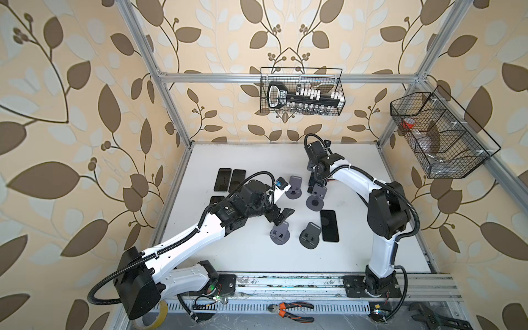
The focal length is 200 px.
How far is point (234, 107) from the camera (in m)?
1.075
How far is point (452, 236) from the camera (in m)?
0.773
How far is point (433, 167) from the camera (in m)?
0.649
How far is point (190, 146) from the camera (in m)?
1.254
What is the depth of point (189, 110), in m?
1.101
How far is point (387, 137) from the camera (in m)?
1.200
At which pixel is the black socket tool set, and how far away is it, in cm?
(278, 96), 86.2 cm
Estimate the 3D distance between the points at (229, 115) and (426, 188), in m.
1.026
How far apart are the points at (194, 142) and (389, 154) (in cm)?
119.5
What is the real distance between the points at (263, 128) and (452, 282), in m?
1.073
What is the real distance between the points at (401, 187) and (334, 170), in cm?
18.2
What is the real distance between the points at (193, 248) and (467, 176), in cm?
87.8
